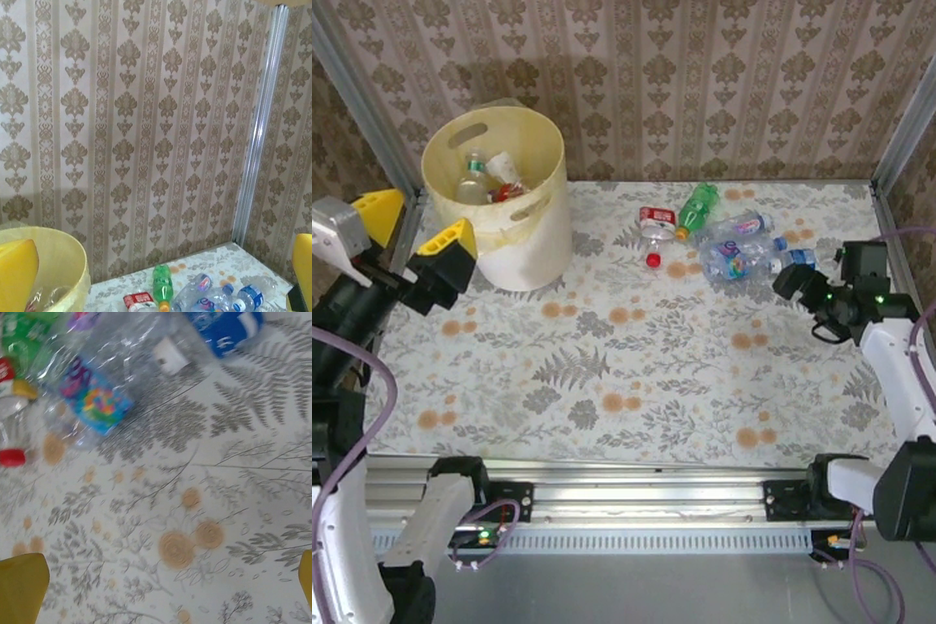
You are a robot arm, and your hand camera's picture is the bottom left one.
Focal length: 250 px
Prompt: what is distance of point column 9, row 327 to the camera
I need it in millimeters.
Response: Looks like 316 millimeters.

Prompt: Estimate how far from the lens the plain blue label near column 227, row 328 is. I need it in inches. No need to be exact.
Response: Somewhere near 7 inches.

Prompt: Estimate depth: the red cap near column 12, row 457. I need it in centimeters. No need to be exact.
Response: Approximately 35 centimeters.

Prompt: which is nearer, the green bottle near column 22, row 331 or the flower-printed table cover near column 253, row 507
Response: The flower-printed table cover is closer.

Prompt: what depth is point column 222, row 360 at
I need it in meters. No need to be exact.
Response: I'd estimate 0.24 meters.

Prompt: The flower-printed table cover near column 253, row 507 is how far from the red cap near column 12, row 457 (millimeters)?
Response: Close to 312 millimeters.

